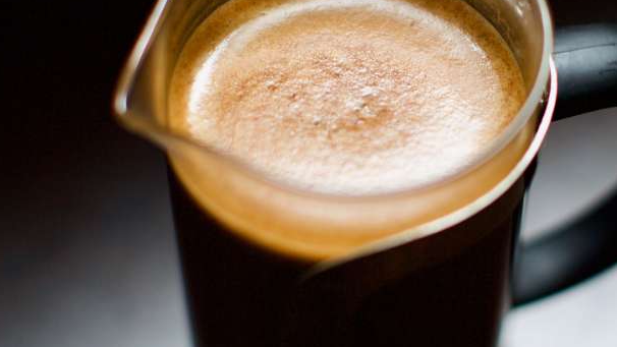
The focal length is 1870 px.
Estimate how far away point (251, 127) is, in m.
0.364
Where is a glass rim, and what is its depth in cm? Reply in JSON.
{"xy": [281, 183], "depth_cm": 33.1}
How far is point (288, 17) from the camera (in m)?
0.384
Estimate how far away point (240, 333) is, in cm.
37.6
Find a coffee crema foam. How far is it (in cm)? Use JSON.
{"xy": [343, 108], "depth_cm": 36.8}
